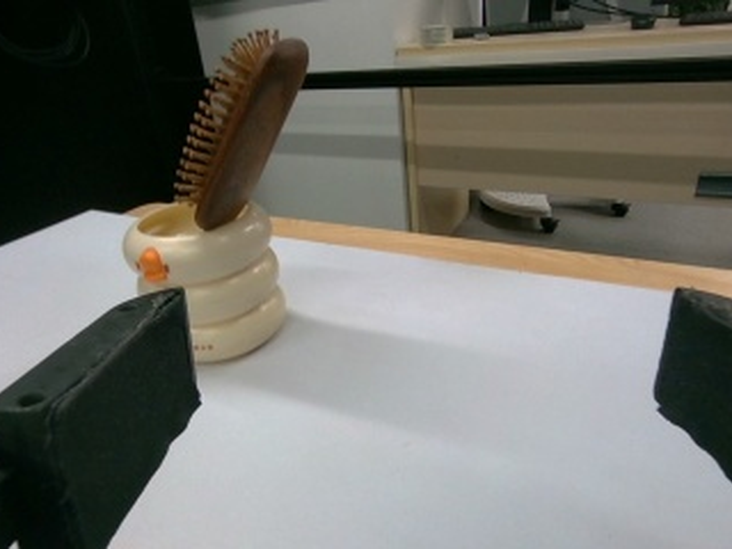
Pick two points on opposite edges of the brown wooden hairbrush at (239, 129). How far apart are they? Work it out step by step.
True span ≈ 4.6 cm
Edge pixels: (200, 112), (273, 144)
Span in pixels = √((273 - 200)² + (144 - 112)²) = 80 px
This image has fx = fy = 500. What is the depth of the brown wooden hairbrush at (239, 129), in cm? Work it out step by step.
Distance = focal length · true span / span in pixels = 500 · 4.6 / 80 = 28.8 cm
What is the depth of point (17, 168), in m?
1.347
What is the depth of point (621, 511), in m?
0.230
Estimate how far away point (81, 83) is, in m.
1.441
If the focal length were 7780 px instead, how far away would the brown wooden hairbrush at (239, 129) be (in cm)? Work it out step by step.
Distance = focal length · true span / span in pixels = 7780 · 4.6 / 80 = 447.4 cm
